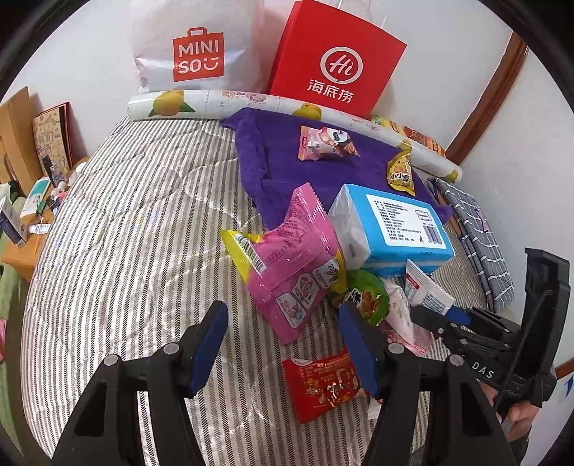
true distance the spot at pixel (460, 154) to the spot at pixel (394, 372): 34.6 inches.
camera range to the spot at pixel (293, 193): 7.9 inches.
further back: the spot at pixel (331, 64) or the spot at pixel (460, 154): The spot at pixel (460, 154).
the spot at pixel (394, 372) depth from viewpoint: 2.4 inches.
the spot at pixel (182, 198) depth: 8.8 inches.
